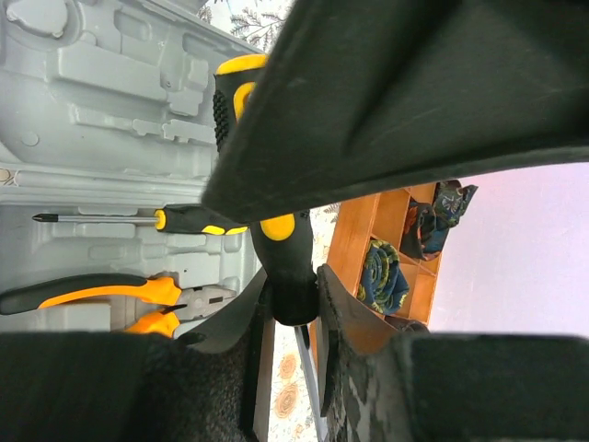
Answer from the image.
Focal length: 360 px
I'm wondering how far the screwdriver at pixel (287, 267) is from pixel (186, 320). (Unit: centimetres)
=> About 19.9 cm.
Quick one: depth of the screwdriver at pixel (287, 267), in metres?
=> About 0.111 m.
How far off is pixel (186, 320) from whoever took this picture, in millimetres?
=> About 281 mm.
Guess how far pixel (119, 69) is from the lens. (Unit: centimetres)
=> About 22.6 cm.
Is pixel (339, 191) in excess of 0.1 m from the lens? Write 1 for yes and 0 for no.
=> 0
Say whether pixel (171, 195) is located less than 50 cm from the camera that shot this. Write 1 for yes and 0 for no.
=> 1
